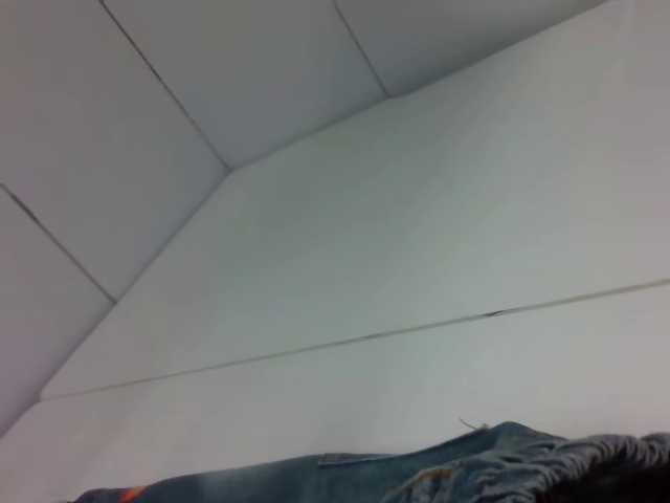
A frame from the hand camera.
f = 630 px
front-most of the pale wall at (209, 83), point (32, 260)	point (32, 260)
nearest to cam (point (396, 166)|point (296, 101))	point (396, 166)
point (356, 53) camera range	100.2 centimetres
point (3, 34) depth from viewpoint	93.4 centimetres
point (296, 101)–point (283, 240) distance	36.6 centimetres
